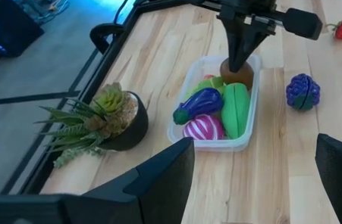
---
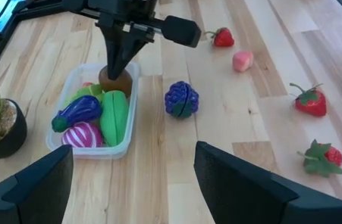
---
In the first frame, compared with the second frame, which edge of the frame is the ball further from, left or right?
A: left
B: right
A
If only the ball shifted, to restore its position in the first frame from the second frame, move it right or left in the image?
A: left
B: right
B
